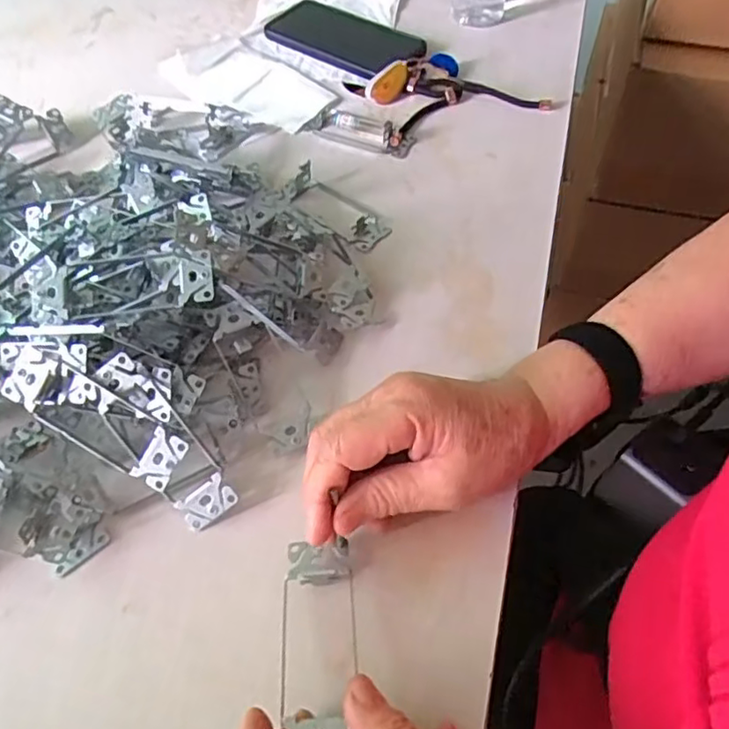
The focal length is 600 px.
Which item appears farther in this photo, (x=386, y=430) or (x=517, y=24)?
(x=517, y=24)

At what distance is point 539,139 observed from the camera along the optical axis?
52.5cm

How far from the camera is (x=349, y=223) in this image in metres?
0.472

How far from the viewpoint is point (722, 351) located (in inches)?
13.27

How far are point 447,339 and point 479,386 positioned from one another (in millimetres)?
93

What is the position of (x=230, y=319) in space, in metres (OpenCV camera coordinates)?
(-0.087, -0.029, 0.391)

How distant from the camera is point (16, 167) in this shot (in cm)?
49.8

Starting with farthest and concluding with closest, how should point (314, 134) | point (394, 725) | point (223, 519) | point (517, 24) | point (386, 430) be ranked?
point (517, 24)
point (314, 134)
point (223, 519)
point (386, 430)
point (394, 725)

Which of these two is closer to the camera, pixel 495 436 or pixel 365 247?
pixel 495 436

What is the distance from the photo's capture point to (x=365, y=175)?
51.0 centimetres

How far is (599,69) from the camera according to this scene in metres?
1.020

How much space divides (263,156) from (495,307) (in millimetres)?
246

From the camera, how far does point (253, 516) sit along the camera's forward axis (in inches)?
13.88

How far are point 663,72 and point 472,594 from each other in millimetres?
673

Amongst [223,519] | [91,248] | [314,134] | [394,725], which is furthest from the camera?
[314,134]

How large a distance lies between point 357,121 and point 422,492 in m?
0.367

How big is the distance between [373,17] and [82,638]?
632 mm

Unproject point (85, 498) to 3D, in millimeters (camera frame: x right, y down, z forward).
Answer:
(-161, 78, 351)

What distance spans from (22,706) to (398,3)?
0.694 m

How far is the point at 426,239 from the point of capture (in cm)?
46.8

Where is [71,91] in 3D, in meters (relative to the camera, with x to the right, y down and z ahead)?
(-0.288, -0.269, 0.592)

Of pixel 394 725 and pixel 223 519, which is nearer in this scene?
pixel 394 725

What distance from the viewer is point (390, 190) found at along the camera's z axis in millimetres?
496
